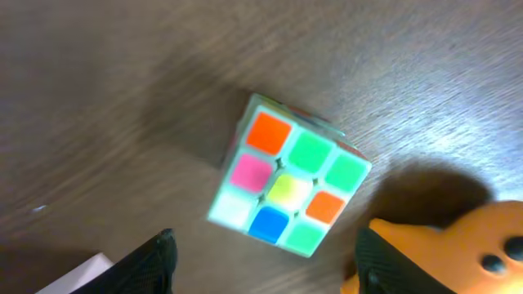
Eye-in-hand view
To shove the orange toy toward the middle of the image, which side of it do you press on, left or right?
Right

To protect a centred gripper from the orange toy, on which side should a bumper pad go, right or left?
Right

